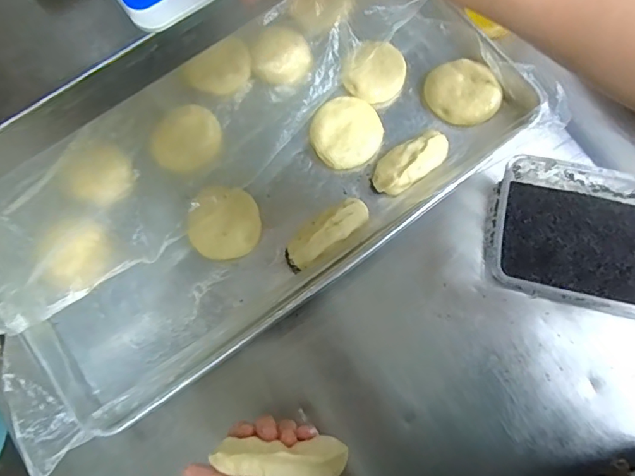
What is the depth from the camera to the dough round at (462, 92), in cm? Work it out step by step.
Edges: (422, 92), (503, 92)
Real size parallel to the image plane: about 9.7 cm
Size in the image = 503 - 422 = 81 px
Focal length: about 500 px
Distance from the camera = focal length * real size / size in the image = 500 * 9.7 / 81 = 59.9 cm
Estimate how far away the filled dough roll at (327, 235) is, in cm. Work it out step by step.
Edges: (287, 261), (364, 203)
Real size parallel to the image plane: about 10.6 cm
Size in the image = sqrt((364 - 287)^2 + (261 - 203)^2) = 96 px
Distance from the camera = focal length * real size / size in the image = 500 * 10.6 / 96 = 55.2 cm
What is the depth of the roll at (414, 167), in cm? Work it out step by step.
Edges: (372, 188), (445, 136)
Real size parallel to the image plane: about 10.2 cm
Size in the image = sqrt((445 - 372)^2 + (188 - 136)^2) = 90 px
Distance from the camera = focal length * real size / size in the image = 500 * 10.2 / 90 = 56.7 cm
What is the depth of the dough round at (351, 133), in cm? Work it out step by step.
Edges: (308, 133), (384, 133)
Real size parallel to the image plane: about 9.0 cm
Size in the image = 384 - 308 = 76 px
Distance from the camera = focal length * real size / size in the image = 500 * 9.0 / 76 = 59.2 cm
